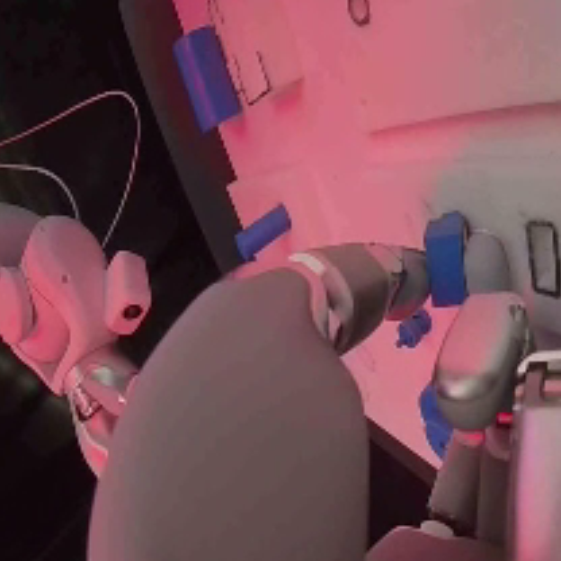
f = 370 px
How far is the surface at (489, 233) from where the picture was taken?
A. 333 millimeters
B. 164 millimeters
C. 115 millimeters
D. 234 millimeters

C. 115 millimeters

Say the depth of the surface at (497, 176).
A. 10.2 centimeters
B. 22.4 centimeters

A. 10.2 centimeters

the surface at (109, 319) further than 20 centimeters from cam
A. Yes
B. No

A. Yes

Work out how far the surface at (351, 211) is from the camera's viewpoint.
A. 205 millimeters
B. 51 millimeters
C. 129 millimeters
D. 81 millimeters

A. 205 millimeters

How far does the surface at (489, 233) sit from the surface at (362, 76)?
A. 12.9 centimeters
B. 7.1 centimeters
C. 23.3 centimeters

B. 7.1 centimeters

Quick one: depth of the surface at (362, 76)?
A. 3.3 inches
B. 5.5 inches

B. 5.5 inches

